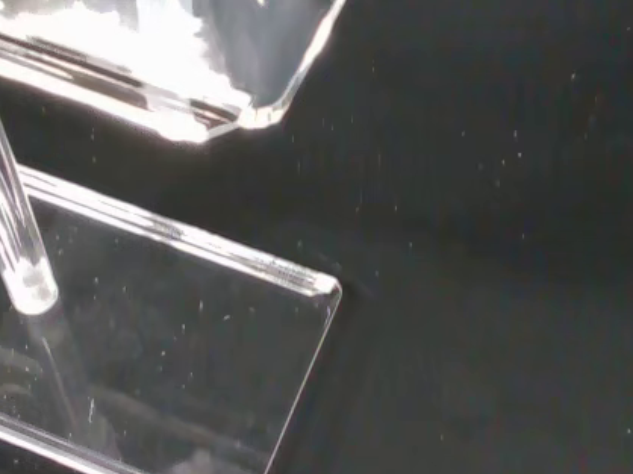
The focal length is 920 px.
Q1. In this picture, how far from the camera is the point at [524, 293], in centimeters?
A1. 34.4 centimeters

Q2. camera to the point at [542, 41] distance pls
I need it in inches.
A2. 16.3 inches

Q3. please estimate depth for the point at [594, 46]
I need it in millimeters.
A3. 416 millimeters

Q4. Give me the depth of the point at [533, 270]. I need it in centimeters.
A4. 34.9 centimeters

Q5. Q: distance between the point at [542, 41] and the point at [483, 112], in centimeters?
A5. 5.1 centimeters

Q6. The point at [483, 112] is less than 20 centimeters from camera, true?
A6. no

